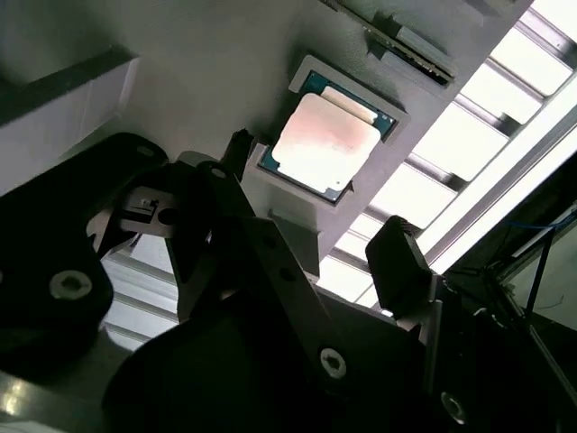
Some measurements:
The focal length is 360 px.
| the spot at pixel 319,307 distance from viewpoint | 0.078 m |
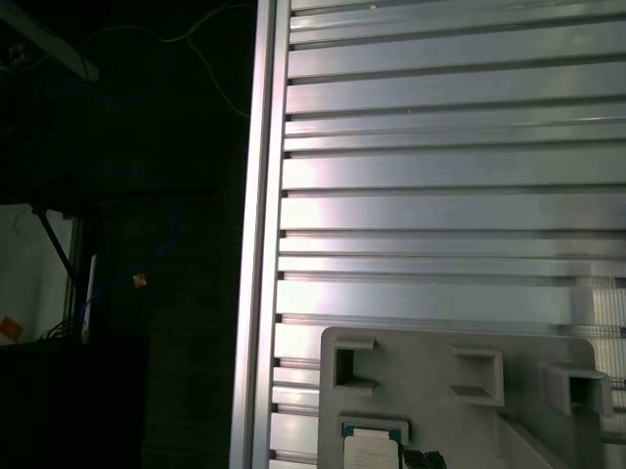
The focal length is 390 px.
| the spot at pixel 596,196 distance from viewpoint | 0.333 m |
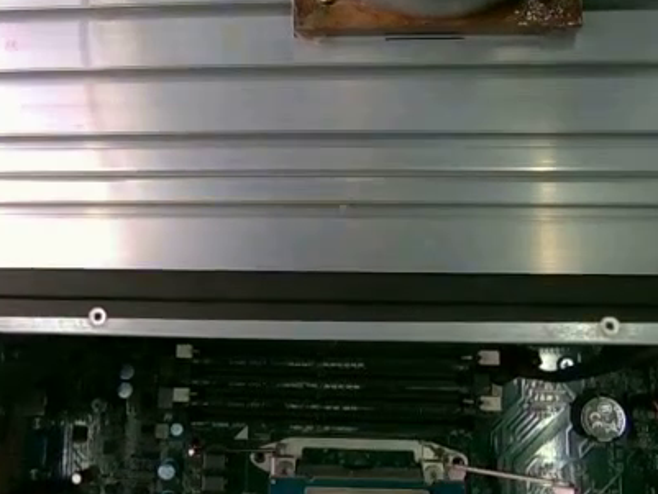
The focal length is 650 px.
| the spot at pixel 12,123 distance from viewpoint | 0.346 m |
